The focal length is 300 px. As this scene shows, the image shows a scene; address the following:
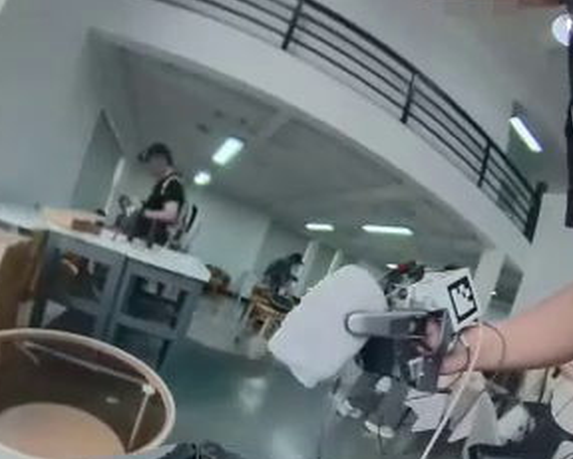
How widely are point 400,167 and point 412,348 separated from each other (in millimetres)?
3055

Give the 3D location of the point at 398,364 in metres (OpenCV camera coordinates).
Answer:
(0.164, 0.178, 0.397)

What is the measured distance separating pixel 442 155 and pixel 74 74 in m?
3.68

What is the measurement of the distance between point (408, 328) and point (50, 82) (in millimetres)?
2619

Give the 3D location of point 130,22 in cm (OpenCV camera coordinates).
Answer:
(-119.9, -189.2, 221.6)

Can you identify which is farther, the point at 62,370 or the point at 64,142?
the point at 64,142

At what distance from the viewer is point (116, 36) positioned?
2204 mm

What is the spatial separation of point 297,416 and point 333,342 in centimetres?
199.4

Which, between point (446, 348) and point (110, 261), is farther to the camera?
point (110, 261)

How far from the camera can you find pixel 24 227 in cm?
101.9

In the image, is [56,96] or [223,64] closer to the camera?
[56,96]

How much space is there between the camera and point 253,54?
8.514 feet

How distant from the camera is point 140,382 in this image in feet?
2.64

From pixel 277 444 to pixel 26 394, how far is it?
1375 mm

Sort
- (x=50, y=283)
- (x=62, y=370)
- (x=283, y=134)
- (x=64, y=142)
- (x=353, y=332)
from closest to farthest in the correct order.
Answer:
(x=353, y=332) < (x=62, y=370) < (x=50, y=283) < (x=64, y=142) < (x=283, y=134)

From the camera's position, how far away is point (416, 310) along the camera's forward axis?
39.4 centimetres

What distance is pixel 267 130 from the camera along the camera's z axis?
12.189 feet

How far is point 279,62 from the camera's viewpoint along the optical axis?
267.7 cm

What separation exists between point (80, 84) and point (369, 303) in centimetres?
308.9

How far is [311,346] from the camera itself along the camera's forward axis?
1.165ft

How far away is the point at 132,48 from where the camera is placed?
7.784 feet

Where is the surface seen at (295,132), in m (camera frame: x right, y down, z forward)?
(0.132, -1.169, 3.720)

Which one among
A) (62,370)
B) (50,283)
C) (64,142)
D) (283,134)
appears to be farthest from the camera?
(283,134)
